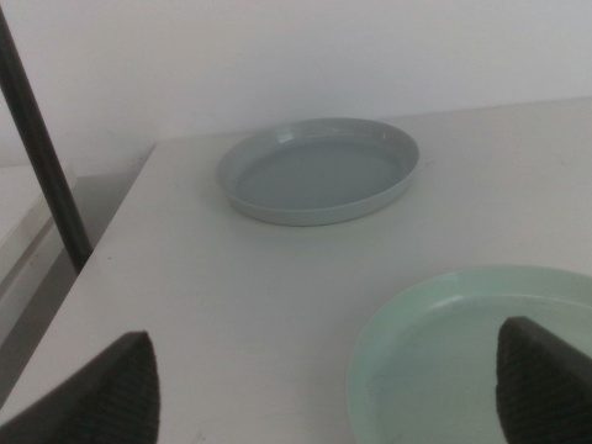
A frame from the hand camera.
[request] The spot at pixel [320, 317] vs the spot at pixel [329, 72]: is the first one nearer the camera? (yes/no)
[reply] yes
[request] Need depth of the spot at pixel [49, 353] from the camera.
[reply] 0.365 meters
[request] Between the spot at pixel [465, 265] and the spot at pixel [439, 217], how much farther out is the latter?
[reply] 0.058 meters
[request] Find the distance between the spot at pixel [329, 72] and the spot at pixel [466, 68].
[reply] 0.150 meters
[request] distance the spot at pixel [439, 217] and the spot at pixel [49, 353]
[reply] 0.296 meters
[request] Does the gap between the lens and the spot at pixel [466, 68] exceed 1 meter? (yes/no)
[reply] no
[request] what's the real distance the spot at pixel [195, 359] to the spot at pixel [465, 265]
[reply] 0.192 meters
